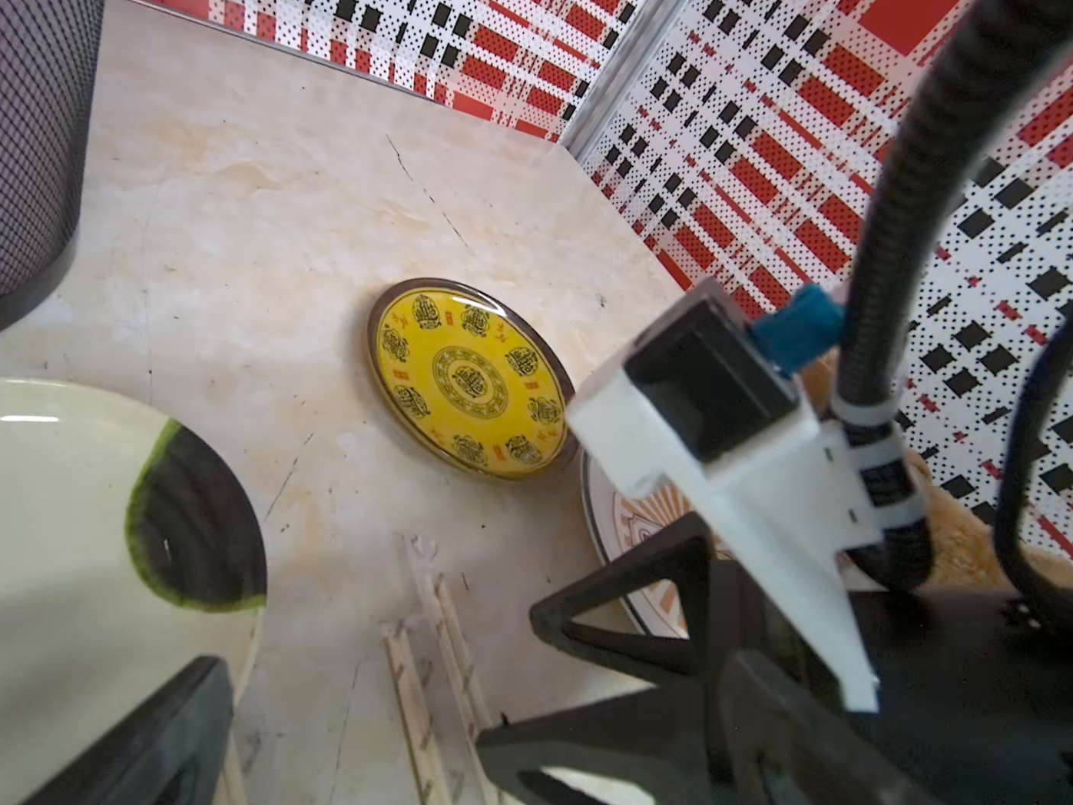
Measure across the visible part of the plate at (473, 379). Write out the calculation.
True size ≈ 14.4 cm
Edge pixels: (388, 291), (553, 468)
Apparent size = √((553 - 388)² + (468 - 291)²) = 242 px
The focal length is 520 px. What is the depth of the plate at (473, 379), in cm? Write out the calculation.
Distance from the camera = focal length · true size / apparent size = 520 · 14.4 / 242 = 30.9 cm
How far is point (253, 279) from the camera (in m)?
0.297
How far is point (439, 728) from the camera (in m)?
0.200
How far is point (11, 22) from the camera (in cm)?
14.6
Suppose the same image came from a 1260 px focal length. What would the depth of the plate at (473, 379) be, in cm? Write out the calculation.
Distance from the camera = focal length · true size / apparent size = 1260 · 14.4 / 242 = 75.0 cm
